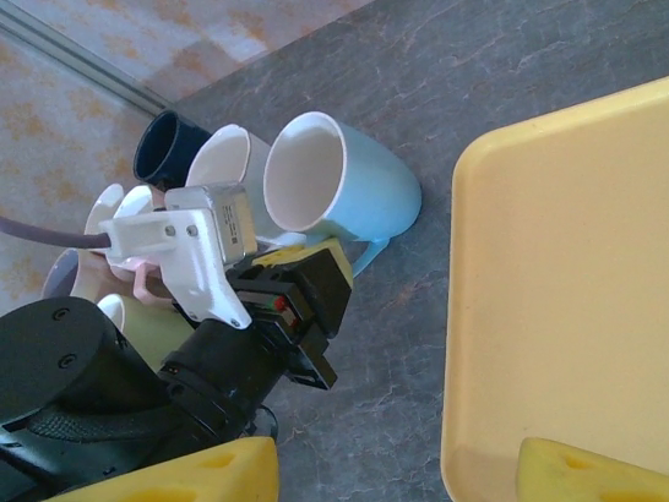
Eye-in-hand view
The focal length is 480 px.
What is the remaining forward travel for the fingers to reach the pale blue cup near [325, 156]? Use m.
0.289 m
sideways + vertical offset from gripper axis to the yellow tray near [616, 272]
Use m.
right 0.132 m and down 0.049 m
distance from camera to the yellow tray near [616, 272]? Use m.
0.288 m
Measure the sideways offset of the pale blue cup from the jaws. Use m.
left 0.054 m
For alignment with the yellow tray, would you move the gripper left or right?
right
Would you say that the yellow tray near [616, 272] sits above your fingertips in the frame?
yes
